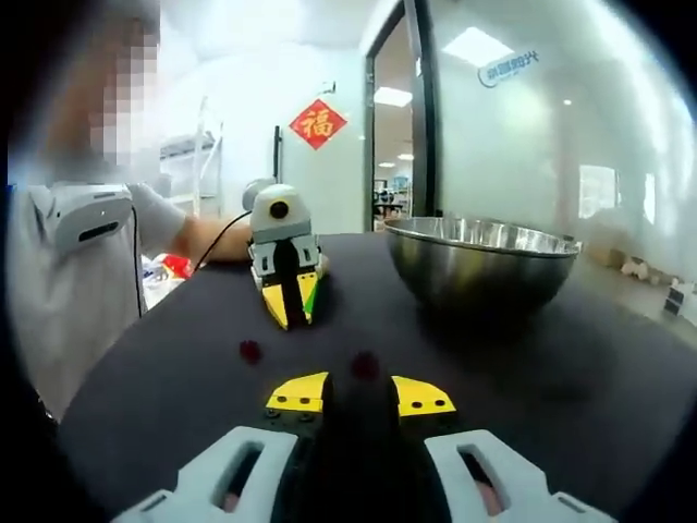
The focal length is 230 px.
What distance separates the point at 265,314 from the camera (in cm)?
22.0

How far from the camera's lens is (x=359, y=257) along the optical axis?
0.452 m

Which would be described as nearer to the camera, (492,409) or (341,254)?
(492,409)

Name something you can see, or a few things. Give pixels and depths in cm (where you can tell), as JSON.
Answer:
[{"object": "glass wall", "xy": [524, 130]}, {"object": "bowl", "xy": [478, 268], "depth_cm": 13.1}, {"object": "red candy", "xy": [365, 365], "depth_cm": 14.7}]

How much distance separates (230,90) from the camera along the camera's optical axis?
139.0 centimetres

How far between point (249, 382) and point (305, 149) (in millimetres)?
1853

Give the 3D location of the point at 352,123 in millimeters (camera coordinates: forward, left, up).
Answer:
(1597, 62, 1161)

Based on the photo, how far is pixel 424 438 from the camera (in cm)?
5.4

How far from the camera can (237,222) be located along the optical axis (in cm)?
38.5

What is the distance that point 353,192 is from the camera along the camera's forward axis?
1.758 metres

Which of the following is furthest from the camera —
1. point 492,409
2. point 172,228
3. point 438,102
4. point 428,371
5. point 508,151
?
point 438,102

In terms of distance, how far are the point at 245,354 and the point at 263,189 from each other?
7.94 inches

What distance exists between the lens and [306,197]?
174.1cm

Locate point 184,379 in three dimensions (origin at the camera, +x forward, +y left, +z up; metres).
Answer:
(0.114, 0.125, -0.080)

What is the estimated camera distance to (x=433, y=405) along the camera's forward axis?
0.072 m

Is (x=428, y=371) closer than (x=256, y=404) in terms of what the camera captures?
No

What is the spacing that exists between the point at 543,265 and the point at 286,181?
6.115 feet

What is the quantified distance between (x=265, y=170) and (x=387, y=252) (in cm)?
162.4
